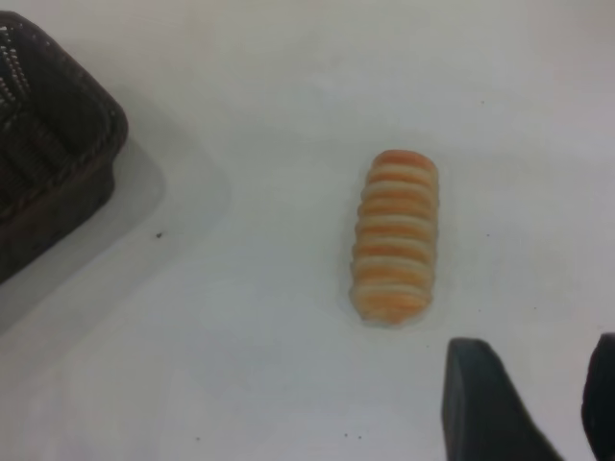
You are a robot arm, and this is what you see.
Query: Where along the depth axis is the point at x=448, y=138, counting from the camera? No need to be exact.
Result: Roughly 0.53m
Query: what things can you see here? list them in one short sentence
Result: there's a ridged orange-brown piece that looks like bread, part of a dark basket, and black gripper fingers over a white surface.
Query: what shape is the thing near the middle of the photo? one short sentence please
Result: it's a long oblong with rounded ends and ridges running across it.
Query: Which is further off, the point at x=122, y=86 or the bread at x=395, y=237?
Result: The point at x=122, y=86
Query: what is distance between the bread at x=395, y=237 and the point at x=373, y=269
No need to be exact.
Result: Roughly 0.03m
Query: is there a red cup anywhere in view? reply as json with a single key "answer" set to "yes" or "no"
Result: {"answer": "no"}
